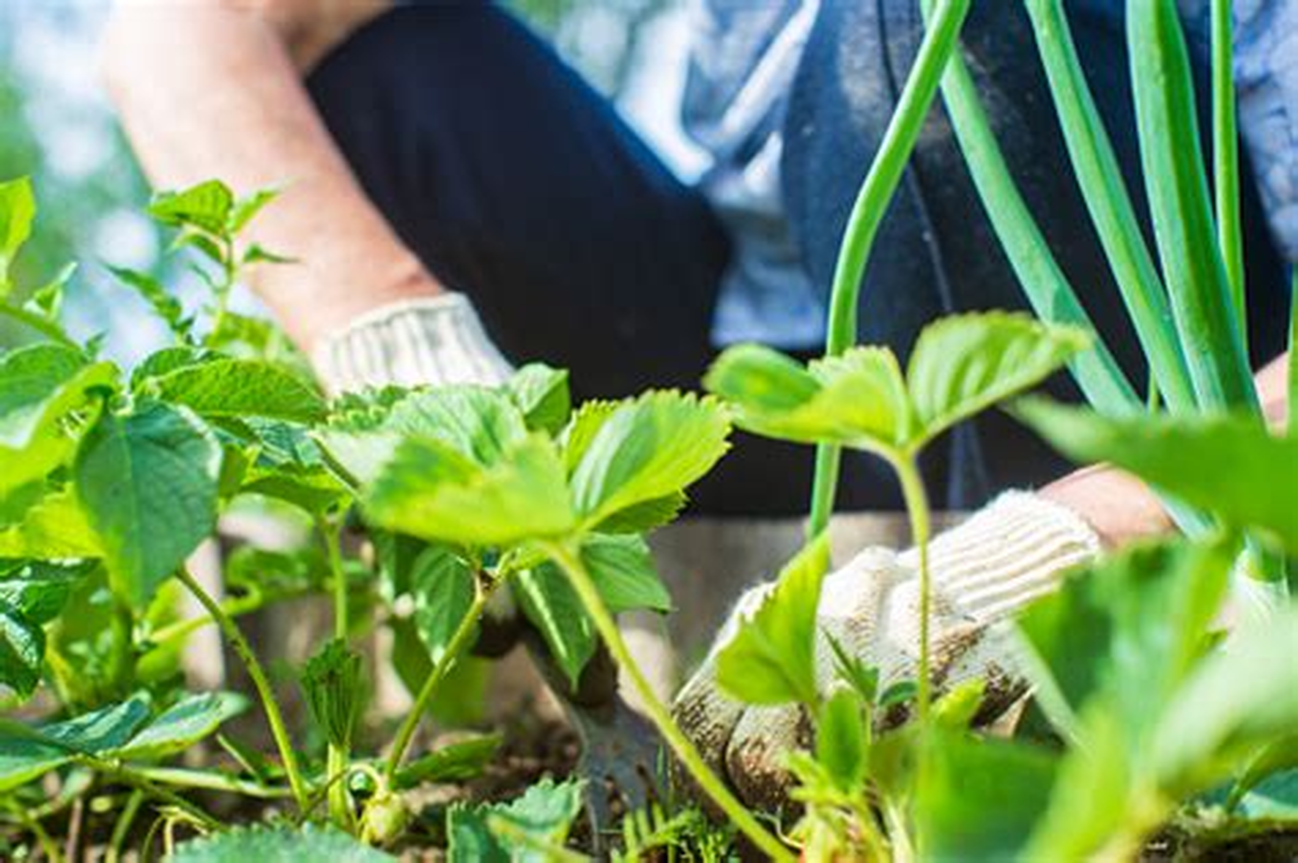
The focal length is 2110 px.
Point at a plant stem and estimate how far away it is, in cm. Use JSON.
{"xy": [340, 634], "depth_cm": 81.2}
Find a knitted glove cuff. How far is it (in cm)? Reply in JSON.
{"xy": [412, 349], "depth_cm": 105.5}
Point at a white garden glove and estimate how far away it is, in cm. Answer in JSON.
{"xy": [888, 628], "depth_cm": 75.9}
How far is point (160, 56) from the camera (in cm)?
121.8
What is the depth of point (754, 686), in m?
0.575
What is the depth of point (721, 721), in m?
0.762
